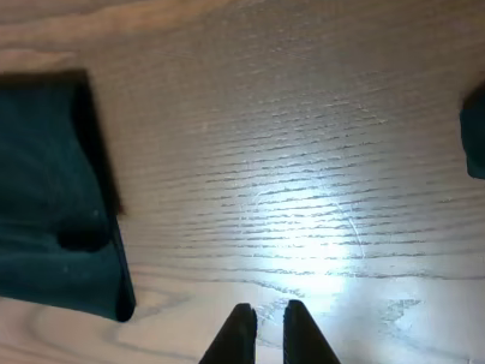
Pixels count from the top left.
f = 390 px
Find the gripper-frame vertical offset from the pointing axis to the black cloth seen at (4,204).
down: 6.1 centimetres

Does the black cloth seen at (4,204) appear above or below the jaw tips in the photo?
above

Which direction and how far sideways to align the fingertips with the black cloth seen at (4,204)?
left: 20.1 centimetres

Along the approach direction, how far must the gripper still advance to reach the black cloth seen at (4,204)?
18.7 centimetres

